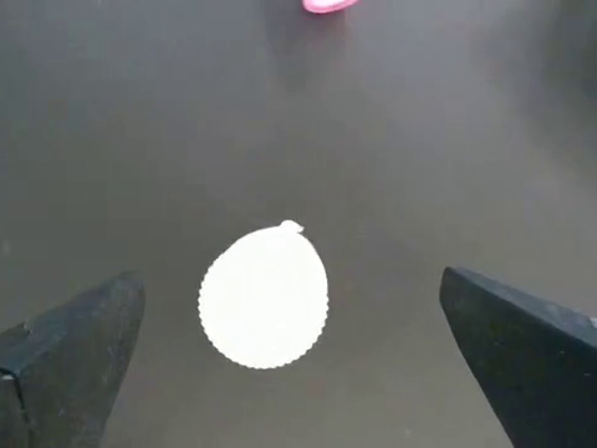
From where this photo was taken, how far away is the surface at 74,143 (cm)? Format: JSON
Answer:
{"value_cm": 15.8}
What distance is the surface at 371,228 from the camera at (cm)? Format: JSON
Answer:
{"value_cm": 15.8}
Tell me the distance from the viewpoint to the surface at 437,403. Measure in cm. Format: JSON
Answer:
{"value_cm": 15.9}
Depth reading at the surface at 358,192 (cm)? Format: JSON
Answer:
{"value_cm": 15.7}
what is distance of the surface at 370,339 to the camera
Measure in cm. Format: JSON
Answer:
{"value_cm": 15.9}
